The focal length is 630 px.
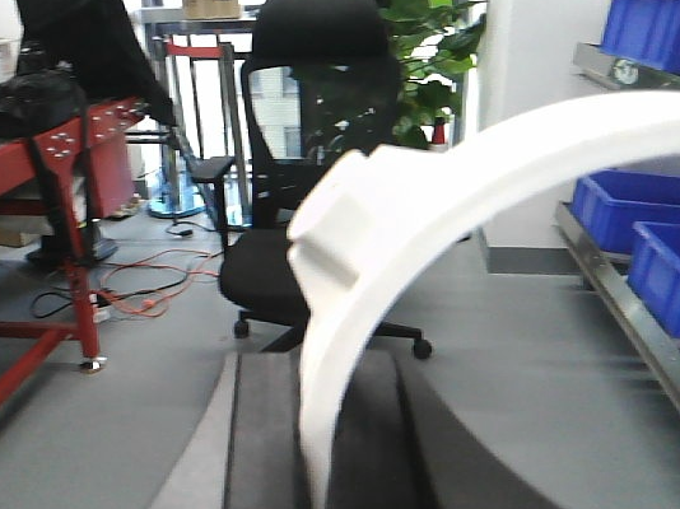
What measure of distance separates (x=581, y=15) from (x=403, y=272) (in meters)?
2.171

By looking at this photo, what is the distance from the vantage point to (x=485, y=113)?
2.437m

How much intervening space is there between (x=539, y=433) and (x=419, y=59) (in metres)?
1.609

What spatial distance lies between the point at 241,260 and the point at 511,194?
1.658 metres

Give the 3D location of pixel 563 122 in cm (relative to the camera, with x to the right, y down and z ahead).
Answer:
(2.8, -1.7, 8.2)

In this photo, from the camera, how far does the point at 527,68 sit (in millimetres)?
2069

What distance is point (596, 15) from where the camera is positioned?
6.470 ft

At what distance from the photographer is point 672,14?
1.370m

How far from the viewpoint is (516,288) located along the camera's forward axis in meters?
2.317

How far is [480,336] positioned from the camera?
6.716ft

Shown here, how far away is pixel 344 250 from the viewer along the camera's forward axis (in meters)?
0.086

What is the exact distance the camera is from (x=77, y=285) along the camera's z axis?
184.7 centimetres

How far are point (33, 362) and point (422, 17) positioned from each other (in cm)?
181.5

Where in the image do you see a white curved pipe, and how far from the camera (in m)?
(480, 166), 0.081 m

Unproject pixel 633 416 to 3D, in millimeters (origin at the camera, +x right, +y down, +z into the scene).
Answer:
(760, 421, 1709)

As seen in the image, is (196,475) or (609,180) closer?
(196,475)

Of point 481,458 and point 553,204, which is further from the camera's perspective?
point 553,204

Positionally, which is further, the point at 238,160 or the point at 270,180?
the point at 238,160
